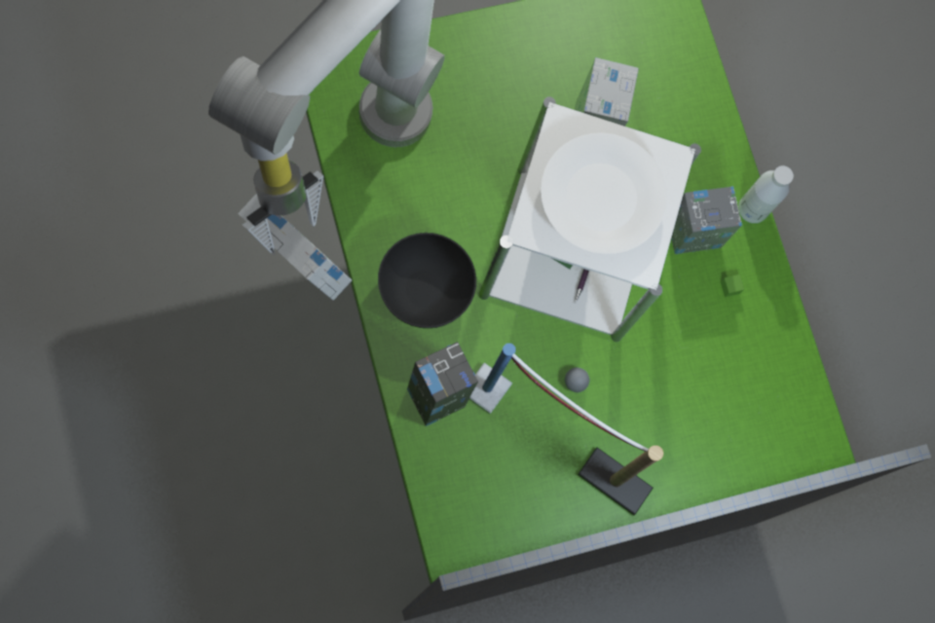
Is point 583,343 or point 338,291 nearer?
point 338,291

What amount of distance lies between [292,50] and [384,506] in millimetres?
1229

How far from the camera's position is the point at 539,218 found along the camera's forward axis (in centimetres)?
205.1

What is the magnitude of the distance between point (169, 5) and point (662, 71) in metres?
1.154

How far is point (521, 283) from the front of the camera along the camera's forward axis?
2.311 metres

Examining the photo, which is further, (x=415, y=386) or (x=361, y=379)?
(x=361, y=379)

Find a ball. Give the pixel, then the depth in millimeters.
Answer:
[577, 380], 2249 millimeters

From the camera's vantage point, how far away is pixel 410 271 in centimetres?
230.1

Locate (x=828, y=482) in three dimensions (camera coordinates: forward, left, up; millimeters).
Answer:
(2039, -506, -240)

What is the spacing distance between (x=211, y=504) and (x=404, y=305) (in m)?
0.749

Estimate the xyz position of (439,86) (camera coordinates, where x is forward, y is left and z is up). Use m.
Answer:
(2.391, 0.046, 0.371)

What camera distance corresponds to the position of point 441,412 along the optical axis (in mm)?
2181

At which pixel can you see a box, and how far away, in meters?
[441, 384], 2.065 meters

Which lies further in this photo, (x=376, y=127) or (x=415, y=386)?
(x=376, y=127)

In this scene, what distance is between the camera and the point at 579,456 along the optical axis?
2.259m

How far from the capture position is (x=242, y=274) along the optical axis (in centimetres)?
291.7

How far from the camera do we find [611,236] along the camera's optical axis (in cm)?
204.7

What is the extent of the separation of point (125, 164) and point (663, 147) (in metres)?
1.298

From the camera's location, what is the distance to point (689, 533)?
2391mm
